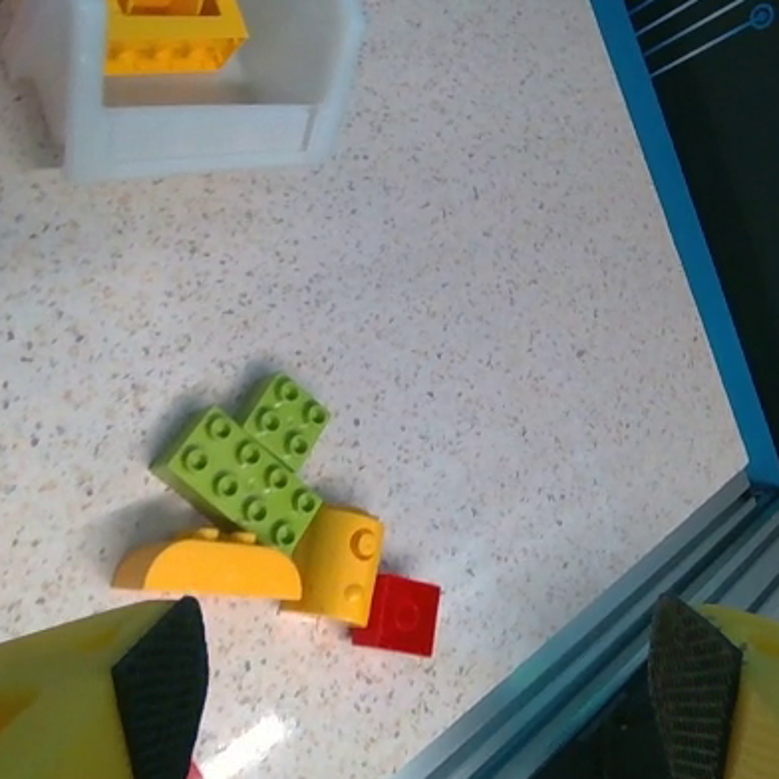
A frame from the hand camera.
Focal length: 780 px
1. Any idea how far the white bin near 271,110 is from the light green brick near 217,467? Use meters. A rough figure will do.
0.15 meters.
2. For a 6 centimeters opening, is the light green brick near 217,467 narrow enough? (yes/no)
Yes.
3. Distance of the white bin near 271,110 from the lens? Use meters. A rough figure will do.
0.32 meters.
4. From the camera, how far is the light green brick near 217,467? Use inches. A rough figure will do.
12 inches.
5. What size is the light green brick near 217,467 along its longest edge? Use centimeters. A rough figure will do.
6 centimeters.
